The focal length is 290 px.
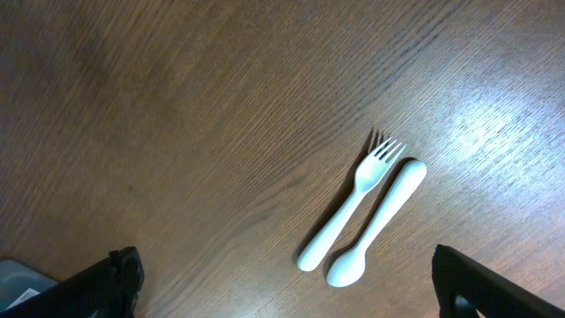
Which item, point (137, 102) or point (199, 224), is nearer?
point (137, 102)

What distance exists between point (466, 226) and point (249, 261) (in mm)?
221

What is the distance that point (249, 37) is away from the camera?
0.223 metres

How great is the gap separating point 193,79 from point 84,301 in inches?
7.63

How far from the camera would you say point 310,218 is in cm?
27.9

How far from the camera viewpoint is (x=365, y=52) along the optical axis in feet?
0.742

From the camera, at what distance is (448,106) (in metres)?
0.241

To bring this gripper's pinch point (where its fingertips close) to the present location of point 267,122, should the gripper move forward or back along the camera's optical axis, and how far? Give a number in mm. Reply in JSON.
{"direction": "forward", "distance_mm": 151}

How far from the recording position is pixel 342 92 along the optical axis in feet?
0.777

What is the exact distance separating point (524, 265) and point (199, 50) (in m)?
0.384

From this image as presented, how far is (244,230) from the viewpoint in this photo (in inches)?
11.18

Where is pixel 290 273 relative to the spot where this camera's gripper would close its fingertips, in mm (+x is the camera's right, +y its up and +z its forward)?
(12, -87, 208)

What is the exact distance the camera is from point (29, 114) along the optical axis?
245 millimetres

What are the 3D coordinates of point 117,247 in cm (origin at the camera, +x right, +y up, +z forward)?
(-16.7, -9.2, 29.2)

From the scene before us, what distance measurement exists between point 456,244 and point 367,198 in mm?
111

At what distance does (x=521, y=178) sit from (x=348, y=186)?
0.161 meters

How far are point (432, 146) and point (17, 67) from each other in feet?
1.167

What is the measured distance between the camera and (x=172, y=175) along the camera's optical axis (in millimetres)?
264

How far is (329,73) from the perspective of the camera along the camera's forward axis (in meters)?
0.232

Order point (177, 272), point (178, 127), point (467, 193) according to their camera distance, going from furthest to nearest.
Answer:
point (177, 272), point (467, 193), point (178, 127)

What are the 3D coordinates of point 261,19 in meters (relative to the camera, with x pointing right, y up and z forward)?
(-0.014, 0.106, 0.218)

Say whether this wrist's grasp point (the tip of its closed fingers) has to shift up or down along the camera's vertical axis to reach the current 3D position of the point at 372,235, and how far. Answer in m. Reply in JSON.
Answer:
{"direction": "down", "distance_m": 0.040}

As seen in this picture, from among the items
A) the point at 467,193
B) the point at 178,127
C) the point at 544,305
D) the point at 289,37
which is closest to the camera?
the point at 544,305

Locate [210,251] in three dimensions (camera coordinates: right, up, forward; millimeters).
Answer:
(-71, -96, 293)

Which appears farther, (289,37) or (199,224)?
(199,224)

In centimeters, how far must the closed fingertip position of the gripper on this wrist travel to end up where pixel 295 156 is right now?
16.6

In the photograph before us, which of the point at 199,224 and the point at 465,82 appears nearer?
the point at 465,82
